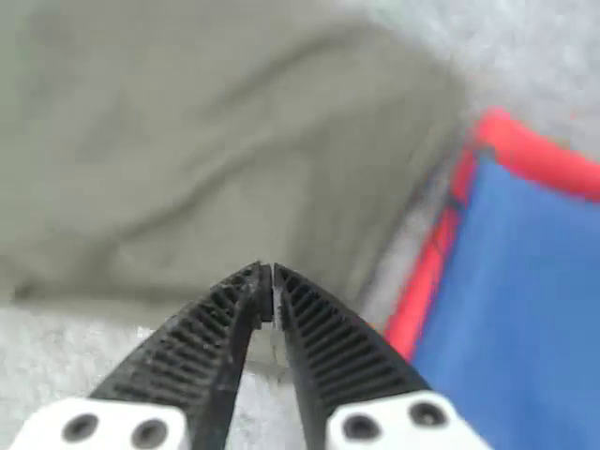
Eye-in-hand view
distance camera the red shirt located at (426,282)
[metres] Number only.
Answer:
0.182
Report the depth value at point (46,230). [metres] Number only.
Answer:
0.176
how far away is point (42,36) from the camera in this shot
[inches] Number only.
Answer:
6.6
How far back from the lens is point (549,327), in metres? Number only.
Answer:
0.163
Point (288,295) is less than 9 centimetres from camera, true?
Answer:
no
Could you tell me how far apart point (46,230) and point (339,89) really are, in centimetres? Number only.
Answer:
13.4
